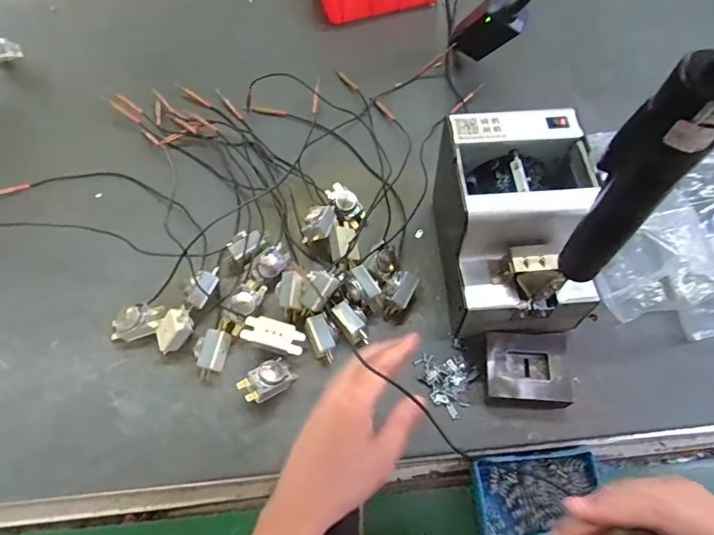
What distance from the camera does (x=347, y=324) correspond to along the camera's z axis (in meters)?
0.47

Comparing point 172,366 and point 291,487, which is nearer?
point 291,487

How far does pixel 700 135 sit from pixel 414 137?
1.274 feet

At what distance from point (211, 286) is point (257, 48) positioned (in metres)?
0.43

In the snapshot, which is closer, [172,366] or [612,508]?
[612,508]

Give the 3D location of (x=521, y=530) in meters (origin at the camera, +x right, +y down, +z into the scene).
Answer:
(0.149, 0.238, 0.425)

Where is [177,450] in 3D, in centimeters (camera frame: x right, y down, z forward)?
(-16.8, 17.2, 45.5)

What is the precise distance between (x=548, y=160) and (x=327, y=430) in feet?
1.04

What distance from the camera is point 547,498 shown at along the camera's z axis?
1.408ft

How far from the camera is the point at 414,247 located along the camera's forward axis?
55.6 cm

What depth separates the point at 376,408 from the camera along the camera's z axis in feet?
1.17

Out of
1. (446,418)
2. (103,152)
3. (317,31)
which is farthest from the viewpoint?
(317,31)

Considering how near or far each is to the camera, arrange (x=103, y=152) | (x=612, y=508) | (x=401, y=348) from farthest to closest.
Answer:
(x=103, y=152), (x=401, y=348), (x=612, y=508)

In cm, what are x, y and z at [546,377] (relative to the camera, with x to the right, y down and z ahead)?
(18.2, 10.6, 44.7)

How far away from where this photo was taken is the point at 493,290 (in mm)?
432

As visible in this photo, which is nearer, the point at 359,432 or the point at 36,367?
the point at 359,432

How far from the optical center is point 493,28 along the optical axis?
57.3cm

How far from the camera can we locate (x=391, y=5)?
0.72 meters

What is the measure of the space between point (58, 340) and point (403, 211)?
399 millimetres

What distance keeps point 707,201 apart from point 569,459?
34.3 cm

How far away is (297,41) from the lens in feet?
2.38

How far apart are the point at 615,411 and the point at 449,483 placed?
0.588ft

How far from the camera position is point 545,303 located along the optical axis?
1.413ft
